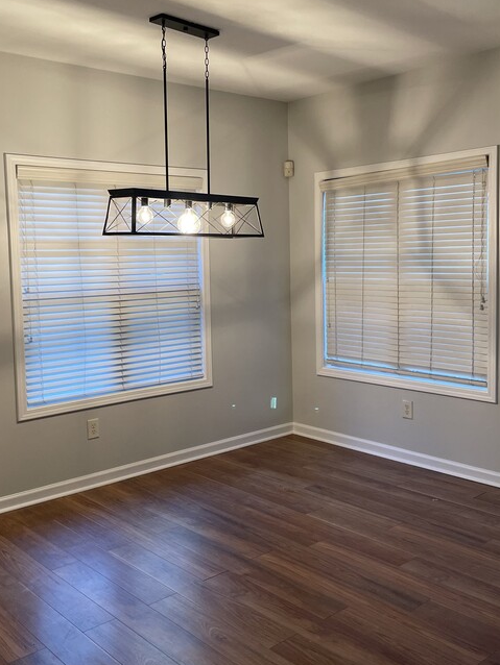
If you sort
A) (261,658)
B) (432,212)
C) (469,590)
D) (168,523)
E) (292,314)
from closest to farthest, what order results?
(261,658), (469,590), (168,523), (432,212), (292,314)

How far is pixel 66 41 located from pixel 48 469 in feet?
8.14

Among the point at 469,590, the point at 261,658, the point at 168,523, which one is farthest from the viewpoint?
the point at 168,523

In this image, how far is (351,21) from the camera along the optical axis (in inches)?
132

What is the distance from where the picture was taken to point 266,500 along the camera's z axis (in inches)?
159

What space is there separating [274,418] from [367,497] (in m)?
1.44

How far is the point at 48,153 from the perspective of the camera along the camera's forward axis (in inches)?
155

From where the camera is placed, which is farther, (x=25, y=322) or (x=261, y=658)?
(x=25, y=322)

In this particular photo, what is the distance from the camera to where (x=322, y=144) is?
4988 mm

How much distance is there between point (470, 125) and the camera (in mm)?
4123

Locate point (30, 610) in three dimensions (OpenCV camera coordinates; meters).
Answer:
(-0.92, 1.16, 2.82)

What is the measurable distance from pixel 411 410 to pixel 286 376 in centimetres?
115

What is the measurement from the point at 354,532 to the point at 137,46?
9.50 feet

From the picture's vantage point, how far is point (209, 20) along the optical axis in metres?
3.27

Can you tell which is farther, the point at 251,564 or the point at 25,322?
the point at 25,322

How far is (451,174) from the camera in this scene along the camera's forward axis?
4.25m

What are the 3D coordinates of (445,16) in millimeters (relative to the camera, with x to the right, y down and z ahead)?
(979, -1590, 3338)

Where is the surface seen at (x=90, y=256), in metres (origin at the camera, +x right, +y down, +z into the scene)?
(-1.01, -0.48, 4.19)

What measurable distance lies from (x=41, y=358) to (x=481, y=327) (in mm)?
2710

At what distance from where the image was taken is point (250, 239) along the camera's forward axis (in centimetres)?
500

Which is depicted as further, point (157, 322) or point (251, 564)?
point (157, 322)

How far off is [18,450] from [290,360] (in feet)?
7.53

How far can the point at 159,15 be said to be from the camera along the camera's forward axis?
3.19 meters
